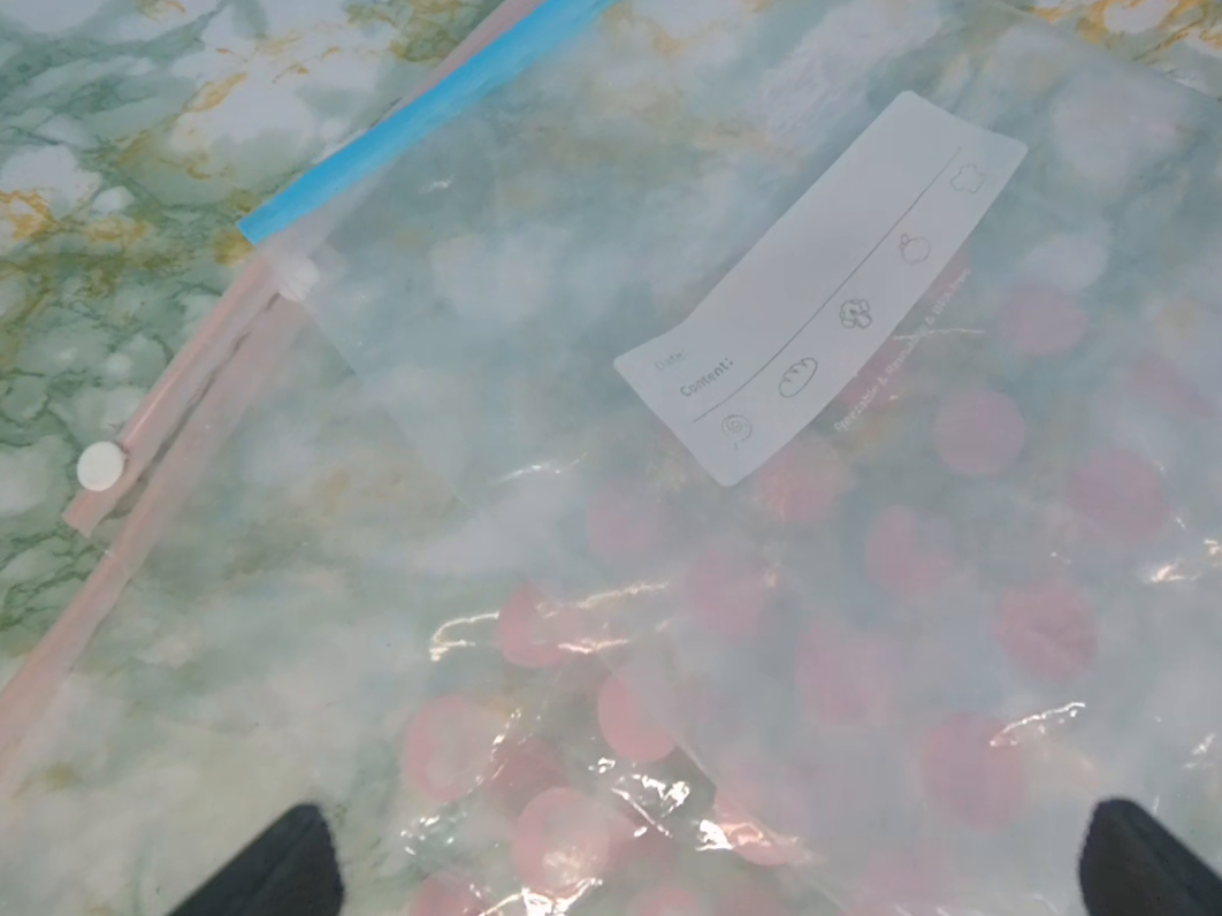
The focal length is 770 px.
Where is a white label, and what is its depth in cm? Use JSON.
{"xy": [820, 283], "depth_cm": 28.7}
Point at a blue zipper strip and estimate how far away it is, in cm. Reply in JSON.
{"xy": [502, 53], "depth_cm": 31.5}
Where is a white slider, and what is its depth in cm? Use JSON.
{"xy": [100, 466], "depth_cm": 27.1}
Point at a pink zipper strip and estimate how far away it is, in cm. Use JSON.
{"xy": [23, 691], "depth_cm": 25.2}
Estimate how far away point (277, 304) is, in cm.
28.7
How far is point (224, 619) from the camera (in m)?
0.257
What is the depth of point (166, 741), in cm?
24.7
